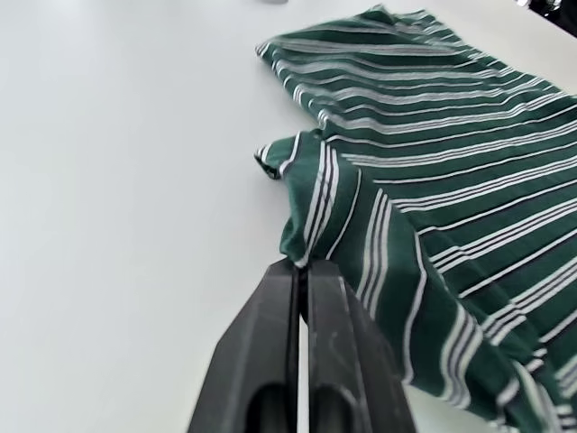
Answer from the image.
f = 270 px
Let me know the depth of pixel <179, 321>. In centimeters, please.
12.0 cm.
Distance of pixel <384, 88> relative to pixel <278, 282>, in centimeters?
21.6 cm.
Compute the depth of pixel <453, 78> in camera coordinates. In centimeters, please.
26.1 cm.
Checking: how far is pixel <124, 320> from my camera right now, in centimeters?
11.6 cm.
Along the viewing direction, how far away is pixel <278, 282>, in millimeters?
75 mm.
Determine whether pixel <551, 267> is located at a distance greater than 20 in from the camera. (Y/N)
N.
